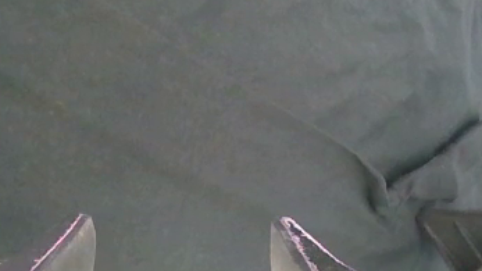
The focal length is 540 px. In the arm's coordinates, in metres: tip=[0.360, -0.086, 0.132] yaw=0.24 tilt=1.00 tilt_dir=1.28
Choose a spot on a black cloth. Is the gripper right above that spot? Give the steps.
Black cloth: pixel (181, 21)
Spot straight below the gripper: (22, 183)
Error right in the image ≈ 0.088 m
Error up in the image ≈ 0.082 m
Image right, in the arm's axes = (cos(yaw), sin(yaw)) = (cos(0.24), sin(0.24)) = (0.971, 0.238)
Image up, in the arm's axes = (-sin(yaw), cos(yaw)) = (-0.238, 0.971)
Move = error right × image right + error up × image up = 0.088 × (0.971, 0.238) + 0.082 × (-0.238, 0.971) = (0.066, 0.101) m
Goal = tip + move = (0.360, -0.086) + (0.066, 0.101) = (0.426, 0.015) m
Distance to move = √(0.066² + 0.101²) = 0.121 m
Lined up (within 0.02 m)? 0.121 ≥ 0.02, so no
